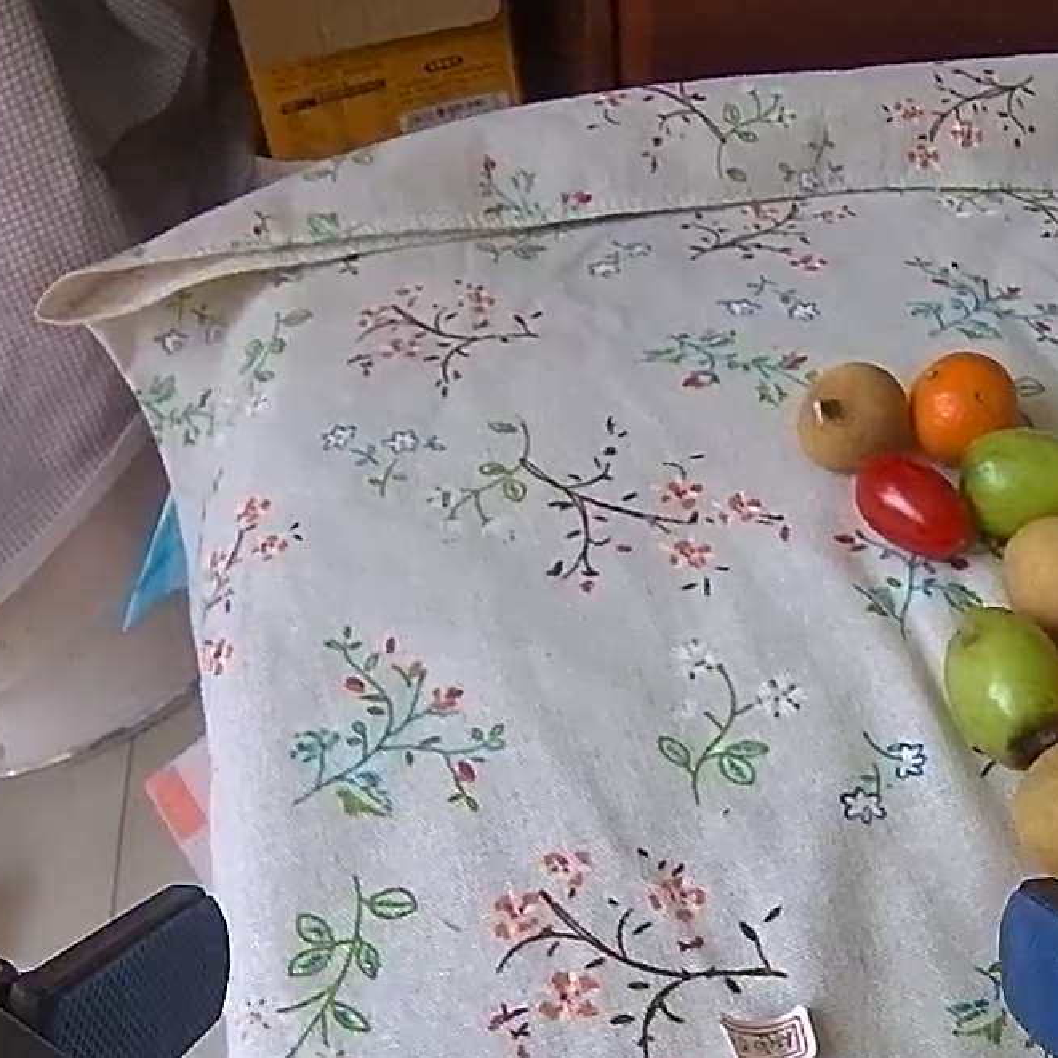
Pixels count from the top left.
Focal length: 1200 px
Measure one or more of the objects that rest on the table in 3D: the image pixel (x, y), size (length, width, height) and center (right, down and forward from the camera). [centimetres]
1. red cherry tomato: [905, 500], [2.4, 2.3, 1.6], [9.2, -0.4, 28.0] cm
2. brown round fruit: [850, 415], [2.8, 2.0, 2.4], [8.1, -2.5, 29.7] cm

